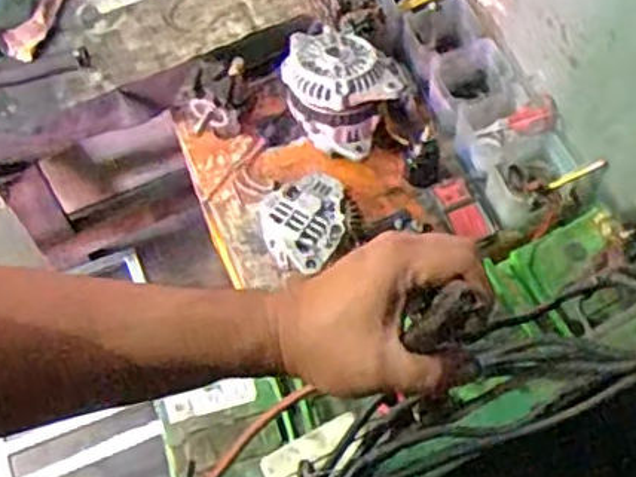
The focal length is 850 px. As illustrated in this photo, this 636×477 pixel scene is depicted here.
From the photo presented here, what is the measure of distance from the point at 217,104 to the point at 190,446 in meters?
0.487

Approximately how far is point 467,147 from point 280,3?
0.365 metres

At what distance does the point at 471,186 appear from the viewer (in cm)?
122.1

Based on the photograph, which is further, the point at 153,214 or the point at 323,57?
the point at 153,214

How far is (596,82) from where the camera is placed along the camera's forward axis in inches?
41.68

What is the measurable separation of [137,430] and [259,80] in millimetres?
583

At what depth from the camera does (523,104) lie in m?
1.223

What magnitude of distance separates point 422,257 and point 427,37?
897 mm

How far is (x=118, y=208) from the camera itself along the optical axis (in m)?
1.715

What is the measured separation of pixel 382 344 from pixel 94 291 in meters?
0.170

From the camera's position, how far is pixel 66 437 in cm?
137.0

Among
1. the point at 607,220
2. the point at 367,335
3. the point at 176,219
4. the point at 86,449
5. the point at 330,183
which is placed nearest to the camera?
the point at 367,335

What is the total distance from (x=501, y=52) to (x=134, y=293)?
881 mm

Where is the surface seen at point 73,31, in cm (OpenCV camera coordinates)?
(-36.2, -30.7, 128.1)

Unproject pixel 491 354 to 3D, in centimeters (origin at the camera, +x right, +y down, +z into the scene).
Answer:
(16.5, 11.0, 79.7)

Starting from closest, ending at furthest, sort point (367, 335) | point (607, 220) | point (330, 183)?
point (367, 335)
point (607, 220)
point (330, 183)

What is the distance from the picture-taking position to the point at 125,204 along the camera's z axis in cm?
171.5

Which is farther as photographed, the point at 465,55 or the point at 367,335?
the point at 465,55

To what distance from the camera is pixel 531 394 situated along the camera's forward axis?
0.782 metres

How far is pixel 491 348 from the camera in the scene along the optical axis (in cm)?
80.0

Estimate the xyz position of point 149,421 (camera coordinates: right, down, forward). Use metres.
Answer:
(-0.268, 0.292, 1.374)

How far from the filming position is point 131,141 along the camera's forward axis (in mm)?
1612
